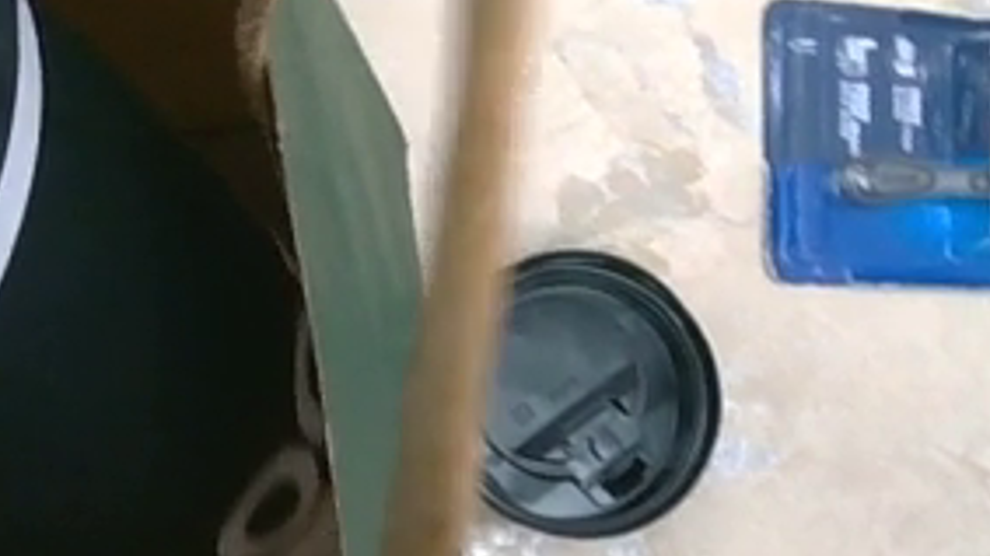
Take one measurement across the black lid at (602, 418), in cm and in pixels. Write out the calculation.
Actual size: about 8.9 cm
Edges: (579, 536), (633, 268)
Apparent size = sqrt((633 - 579)^2 + (536 - 268)^2) = 273 px
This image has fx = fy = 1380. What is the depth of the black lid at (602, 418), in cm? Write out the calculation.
Depth = focal length * actual size / apparent size = 1380 * 8.9 / 273 = 45.0 cm
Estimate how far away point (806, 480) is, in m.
0.500
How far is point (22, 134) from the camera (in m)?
0.129
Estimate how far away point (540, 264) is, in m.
0.449
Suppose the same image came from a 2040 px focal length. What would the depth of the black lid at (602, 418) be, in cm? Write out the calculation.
Depth = focal length * actual size / apparent size = 2040 * 8.9 / 273 = 66.5 cm
